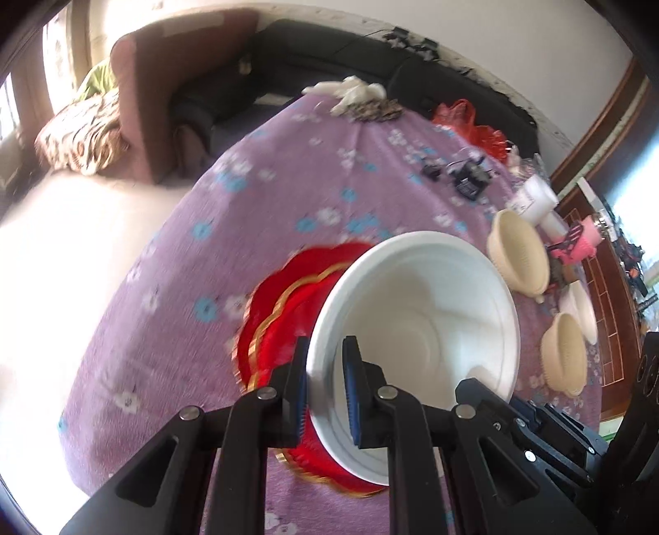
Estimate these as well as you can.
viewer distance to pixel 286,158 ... 32 centimeters
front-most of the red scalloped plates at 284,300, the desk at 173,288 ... the red scalloped plates
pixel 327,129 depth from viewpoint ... 39 centimeters
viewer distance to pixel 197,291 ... 21 centimeters
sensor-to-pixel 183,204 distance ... 25 centimeters
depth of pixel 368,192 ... 33 centimeters
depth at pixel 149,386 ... 16 centimeters
